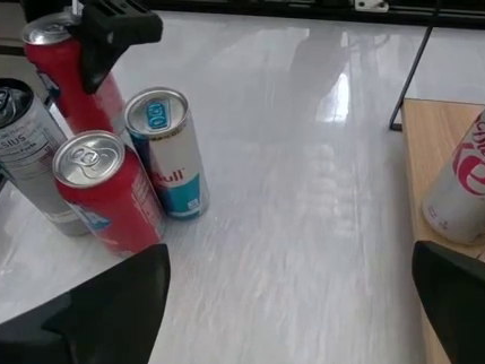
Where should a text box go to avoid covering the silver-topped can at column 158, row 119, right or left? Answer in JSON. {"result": "right"}
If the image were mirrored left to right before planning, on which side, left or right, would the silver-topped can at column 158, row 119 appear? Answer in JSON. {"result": "right"}
